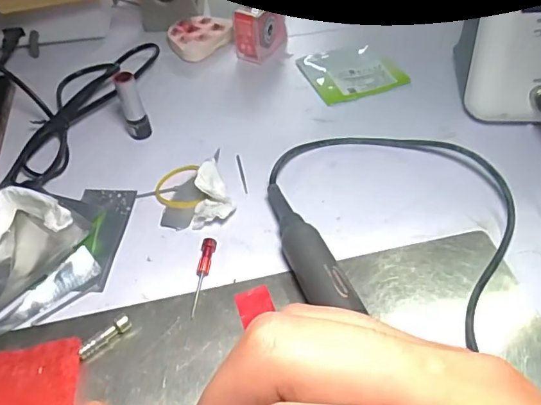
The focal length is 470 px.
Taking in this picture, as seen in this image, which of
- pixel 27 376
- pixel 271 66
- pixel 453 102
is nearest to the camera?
pixel 27 376

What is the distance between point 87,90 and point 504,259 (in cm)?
37.3

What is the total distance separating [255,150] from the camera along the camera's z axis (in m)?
0.406

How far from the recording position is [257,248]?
337 millimetres

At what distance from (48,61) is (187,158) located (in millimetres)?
229

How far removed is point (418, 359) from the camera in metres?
0.111

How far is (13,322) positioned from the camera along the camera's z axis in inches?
12.09

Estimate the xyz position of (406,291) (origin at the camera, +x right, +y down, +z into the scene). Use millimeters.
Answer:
(88, 58, 304)

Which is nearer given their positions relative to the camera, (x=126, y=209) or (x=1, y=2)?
(x=126, y=209)

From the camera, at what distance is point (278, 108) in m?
0.443

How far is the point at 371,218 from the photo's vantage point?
349mm

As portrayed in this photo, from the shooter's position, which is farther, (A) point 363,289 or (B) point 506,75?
(B) point 506,75

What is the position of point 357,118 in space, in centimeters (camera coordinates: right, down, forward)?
(7.9, -7.6, 42.7)

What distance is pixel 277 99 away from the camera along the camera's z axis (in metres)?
0.452

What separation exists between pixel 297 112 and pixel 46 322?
0.866 ft

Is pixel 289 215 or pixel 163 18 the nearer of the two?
pixel 289 215

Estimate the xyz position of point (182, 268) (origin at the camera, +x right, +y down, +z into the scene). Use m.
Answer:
(-0.060, 0.045, 0.329)

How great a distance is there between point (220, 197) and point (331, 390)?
0.848 ft

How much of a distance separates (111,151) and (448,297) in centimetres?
29.3

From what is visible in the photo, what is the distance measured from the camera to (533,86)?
1.207 ft

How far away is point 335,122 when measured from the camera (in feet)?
1.397

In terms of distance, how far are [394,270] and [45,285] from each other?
231 millimetres

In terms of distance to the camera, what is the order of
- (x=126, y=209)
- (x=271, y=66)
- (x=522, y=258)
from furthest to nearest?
(x=271, y=66)
(x=126, y=209)
(x=522, y=258)
